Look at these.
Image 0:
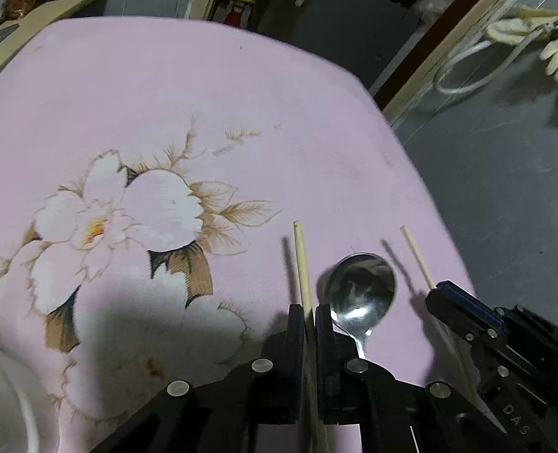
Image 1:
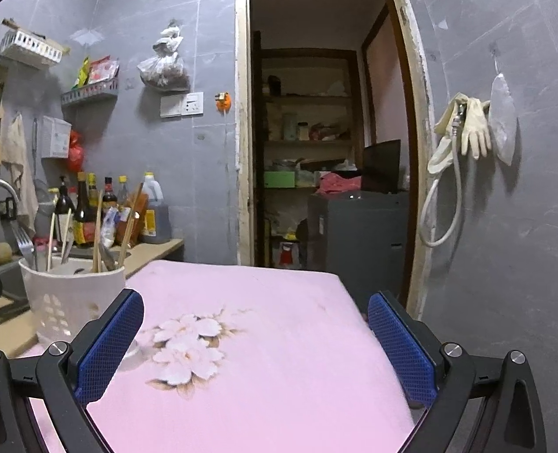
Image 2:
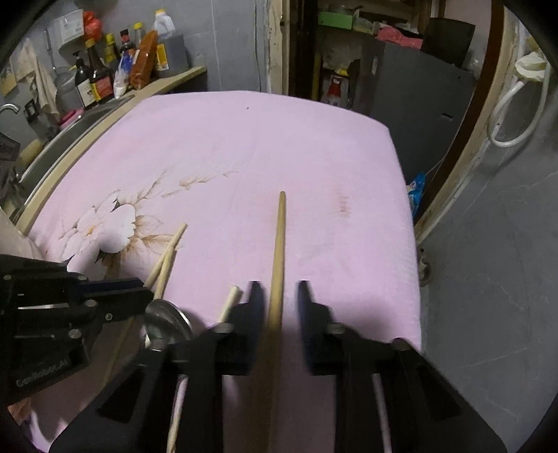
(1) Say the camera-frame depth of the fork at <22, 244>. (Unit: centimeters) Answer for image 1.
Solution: roughly 25.9cm
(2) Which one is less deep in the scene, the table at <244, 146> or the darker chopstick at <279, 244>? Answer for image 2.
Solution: the darker chopstick
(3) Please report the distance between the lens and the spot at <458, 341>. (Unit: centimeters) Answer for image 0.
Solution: roughly 16.1cm
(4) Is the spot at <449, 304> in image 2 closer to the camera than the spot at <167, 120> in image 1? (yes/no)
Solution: yes
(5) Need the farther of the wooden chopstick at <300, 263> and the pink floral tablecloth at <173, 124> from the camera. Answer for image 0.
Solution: the pink floral tablecloth
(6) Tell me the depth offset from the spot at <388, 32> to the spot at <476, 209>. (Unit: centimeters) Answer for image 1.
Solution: roughly -52.5cm
